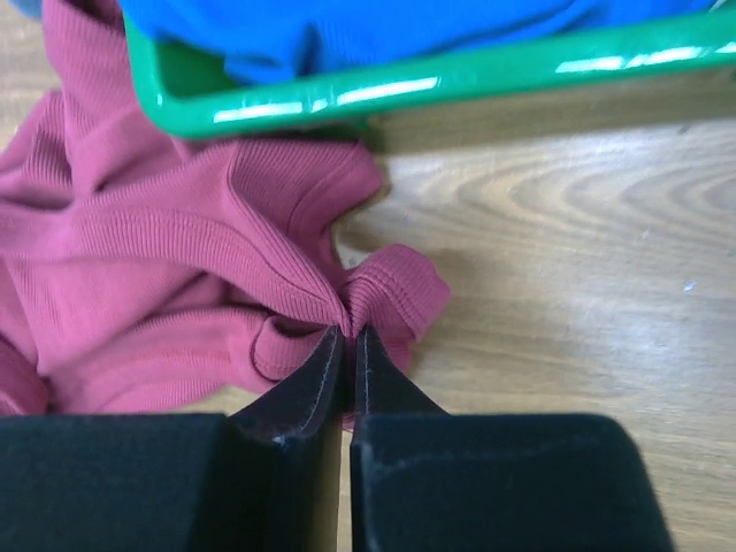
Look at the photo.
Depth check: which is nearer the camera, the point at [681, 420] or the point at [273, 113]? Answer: In the comparison between the point at [681, 420] and the point at [273, 113], the closer to the camera is the point at [273, 113].
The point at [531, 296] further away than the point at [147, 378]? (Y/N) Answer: N.
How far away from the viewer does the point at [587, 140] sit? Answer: The estimated depth of the point at [587, 140] from the camera is 16.7 centimetres.
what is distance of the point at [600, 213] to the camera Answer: Seen from the camera, the point at [600, 213] lies at a depth of 17.0 centimetres.
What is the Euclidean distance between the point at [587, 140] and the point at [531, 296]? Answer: The estimated distance from the point at [531, 296] to the point at [587, 140] is 6.2 centimetres.
